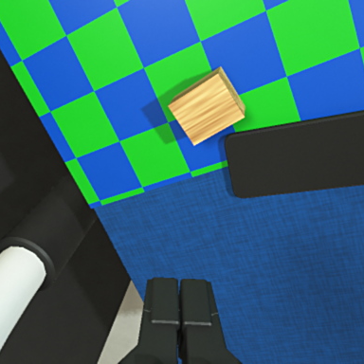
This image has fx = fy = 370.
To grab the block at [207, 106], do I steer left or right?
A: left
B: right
B
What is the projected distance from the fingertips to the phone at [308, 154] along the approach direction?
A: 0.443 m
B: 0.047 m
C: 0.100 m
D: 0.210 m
D
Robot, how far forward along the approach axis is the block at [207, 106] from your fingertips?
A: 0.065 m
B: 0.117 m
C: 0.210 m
C
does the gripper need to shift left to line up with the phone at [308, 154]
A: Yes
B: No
B
